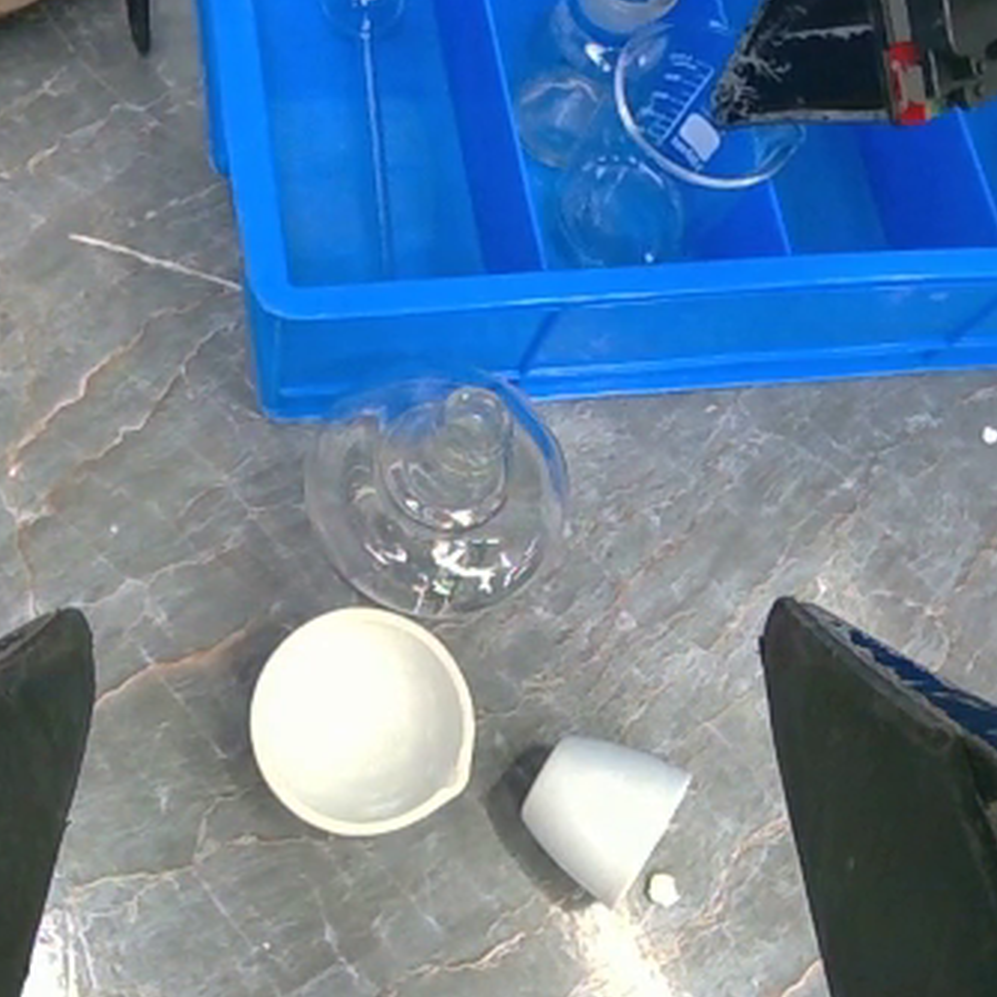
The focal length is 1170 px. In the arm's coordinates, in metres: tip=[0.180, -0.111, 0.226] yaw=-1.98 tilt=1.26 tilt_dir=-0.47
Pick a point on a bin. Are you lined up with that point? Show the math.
Bin: pixel (753, 326)
Spot straight below the gripper: (315, 803)
Error right in the picture ~ 0.134 m
Error up in the picture ~ 0.149 m
Picture right, in the arm's axes = (cos(yaw), sin(yaw)) = (cos(-1.98), sin(-1.98)) = (-0.398, -0.917)
Picture up, in the arm's axes = (-sin(yaw), cos(yaw)) = (0.917, -0.398)
Move = error right * picture right + error up * picture up = 0.134 * (-0.398, -0.917) + 0.149 * (0.917, -0.398) = (0.083, -0.182) m
Target = tip + move = (0.180, -0.111) + (0.083, -0.182) = (0.263, -0.293) m
Distance to move = sqrt(0.083**2 + (-0.182)**2) = 0.200 m
Lined up (within 0.02 m)? 0.200 >= 0.02, so no
